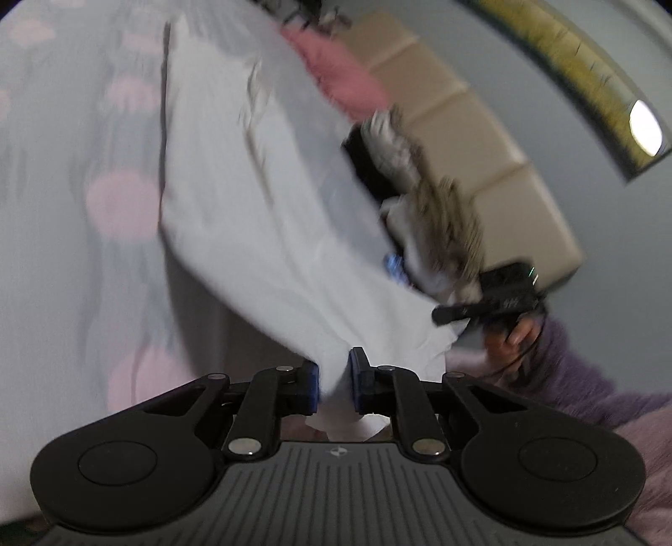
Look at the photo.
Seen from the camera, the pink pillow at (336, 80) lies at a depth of 103.6 cm.
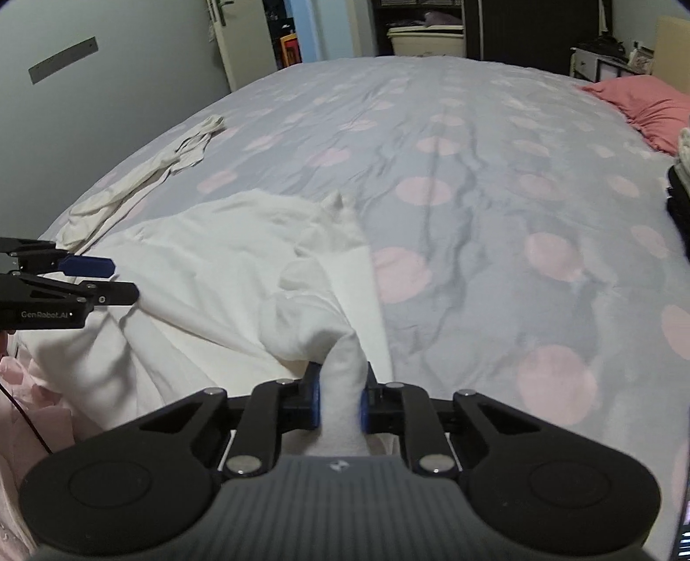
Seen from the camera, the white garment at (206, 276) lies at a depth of 27.1 cm.
